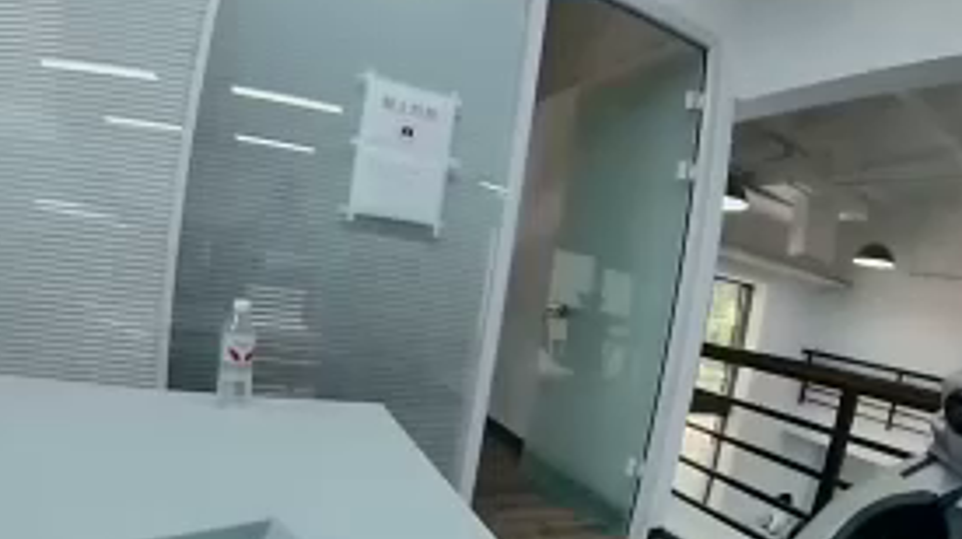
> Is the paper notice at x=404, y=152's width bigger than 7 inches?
Yes.
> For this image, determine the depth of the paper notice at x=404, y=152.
About 62.8 inches.
